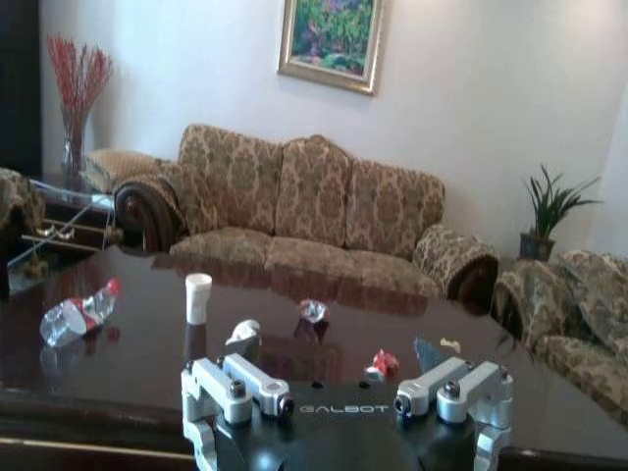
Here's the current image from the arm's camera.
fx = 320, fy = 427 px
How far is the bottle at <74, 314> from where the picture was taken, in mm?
747 millimetres
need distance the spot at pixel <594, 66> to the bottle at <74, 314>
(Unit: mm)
3789 millimetres
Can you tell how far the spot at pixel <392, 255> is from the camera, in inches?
95.8 inches
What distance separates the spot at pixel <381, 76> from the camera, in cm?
263.2 centimetres
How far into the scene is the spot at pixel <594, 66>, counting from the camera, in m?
2.742 metres
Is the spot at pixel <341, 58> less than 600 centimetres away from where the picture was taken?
yes
